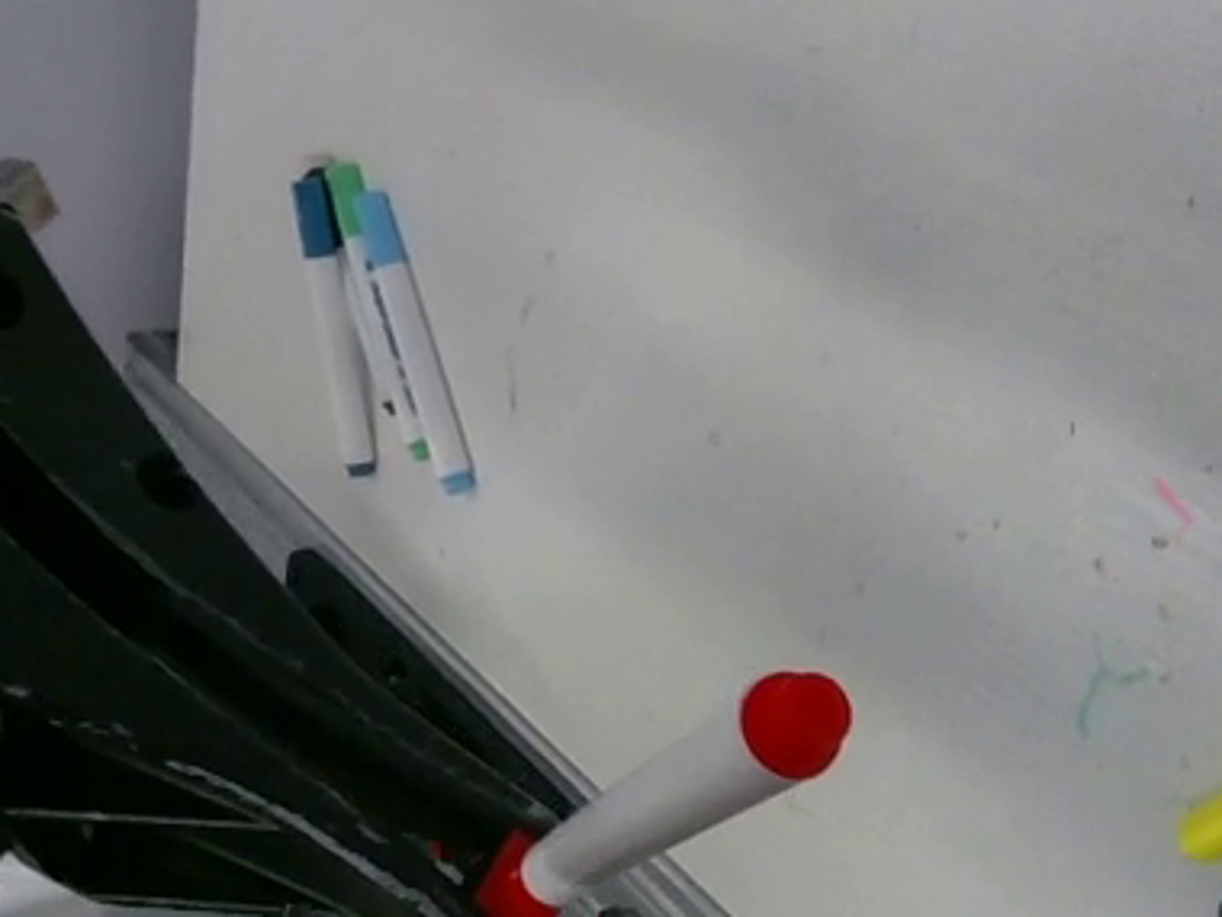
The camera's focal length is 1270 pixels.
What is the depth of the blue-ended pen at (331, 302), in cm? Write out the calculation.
Physical size ≈ 12.3 cm
Endpoints: (307, 176), (364, 473)
Apparent size = √((364 − 307)² + (473 − 176)²) = 302 px
Distance from the camera = focal length × physical size / apparent size = 1270 × 12.3 / 302 = 51.7 cm
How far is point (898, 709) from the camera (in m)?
0.357
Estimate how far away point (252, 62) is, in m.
0.555
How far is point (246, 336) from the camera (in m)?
0.618
